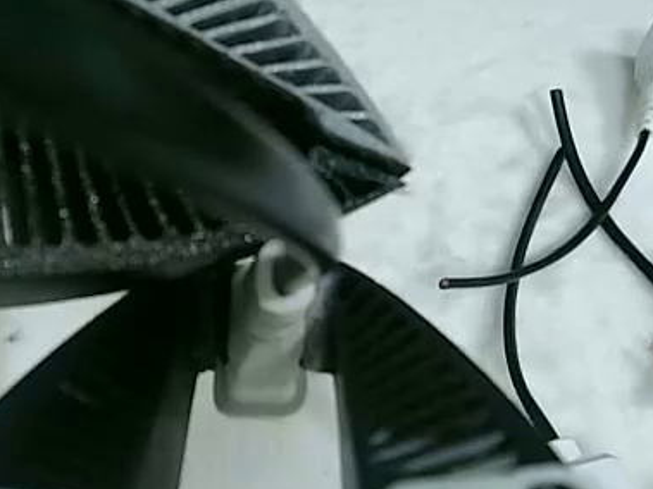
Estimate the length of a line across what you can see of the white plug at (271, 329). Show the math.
Real span ≈ 1.2 cm
Edge pixels: (229, 324), (306, 334)
Span in the image = sqrt((306 - 229)^2 + (334 - 324)^2) = 78 px
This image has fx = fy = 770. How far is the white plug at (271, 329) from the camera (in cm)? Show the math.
Depth = focal length * real span / span in the image = 770 * 1.2 / 78 = 11.8 cm
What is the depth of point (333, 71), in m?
0.107
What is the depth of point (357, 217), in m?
0.294
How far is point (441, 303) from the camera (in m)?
0.272
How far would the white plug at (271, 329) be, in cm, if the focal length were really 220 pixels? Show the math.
Depth = focal length * real span / span in the image = 220 * 1.2 / 78 = 3.4 cm
